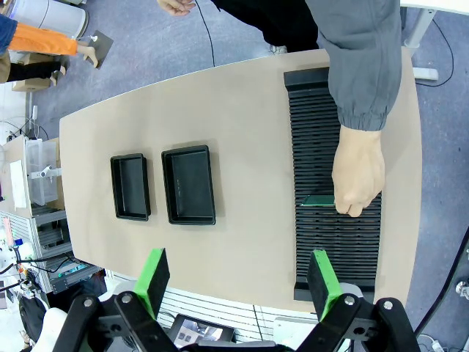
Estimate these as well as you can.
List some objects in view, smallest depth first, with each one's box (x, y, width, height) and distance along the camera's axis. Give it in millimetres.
black slotted rack: [284, 68, 97, 233], 496 mm
black plastic tray: [162, 145, 53, 80], 662 mm
black plastic tray: [111, 154, 40, 67], 750 mm
clear plastic bin: [26, 140, 32, 65], 1734 mm
cardboard box: [12, 53, 41, 39], 2186 mm

